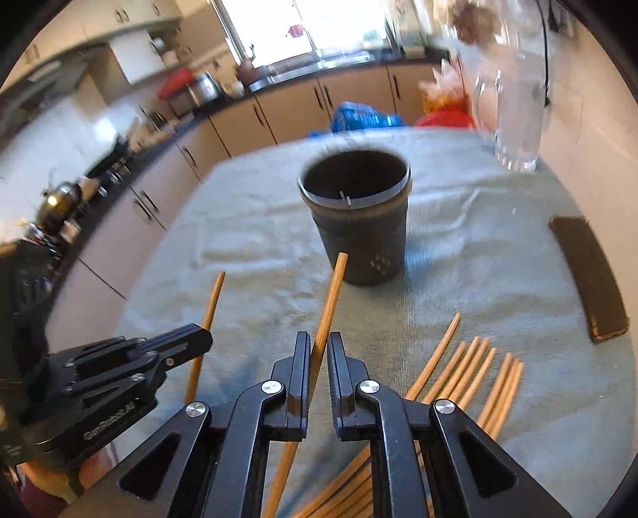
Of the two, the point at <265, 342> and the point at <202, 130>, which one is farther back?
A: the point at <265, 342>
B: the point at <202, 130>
B
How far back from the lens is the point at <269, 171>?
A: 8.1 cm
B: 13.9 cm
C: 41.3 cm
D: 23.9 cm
C
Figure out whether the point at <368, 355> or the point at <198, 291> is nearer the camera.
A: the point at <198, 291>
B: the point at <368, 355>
B
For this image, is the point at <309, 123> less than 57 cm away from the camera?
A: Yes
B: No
B
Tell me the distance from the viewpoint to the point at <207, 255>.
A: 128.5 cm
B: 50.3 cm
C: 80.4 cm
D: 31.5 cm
D
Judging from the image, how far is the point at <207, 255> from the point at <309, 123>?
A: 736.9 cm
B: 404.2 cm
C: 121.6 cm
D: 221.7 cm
C
